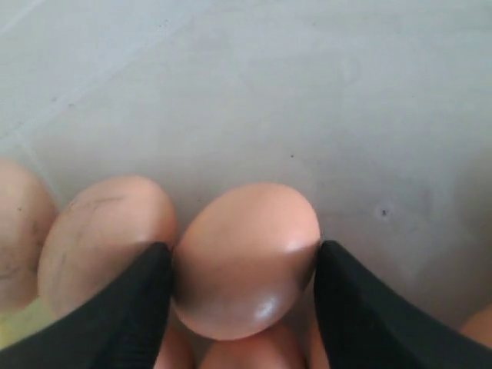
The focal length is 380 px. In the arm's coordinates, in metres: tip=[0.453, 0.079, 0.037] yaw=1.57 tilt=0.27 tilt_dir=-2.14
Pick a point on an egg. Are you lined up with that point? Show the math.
Egg: pixel (247, 262)
Where the gripper would land: (243, 269)
Offset right in the image ≈ 0.004 m
Offset up in the image ≈ 0.009 m
Image right, in the arm's axes = (cos(yaw), sin(yaw)) = (cos(1.57), sin(1.57)) = (0.001, 1.000)
Image up, in the arm's axes = (-sin(yaw), cos(yaw)) = (-1.000, 0.001)
Move = offset right · image right + offset up · image up = 0.004 · (0.001, 1.000) + 0.009 · (-1.000, 0.001) = (-0.009, 0.004) m
New position = tip + move = (0.453, 0.079) + (-0.009, 0.004) = (0.444, 0.083) m
Distance to move = √((-0.009)² + 0.004²) = 0.010 m
Lined up (within 0.02 m)? 0.010 < 0.02, so yes
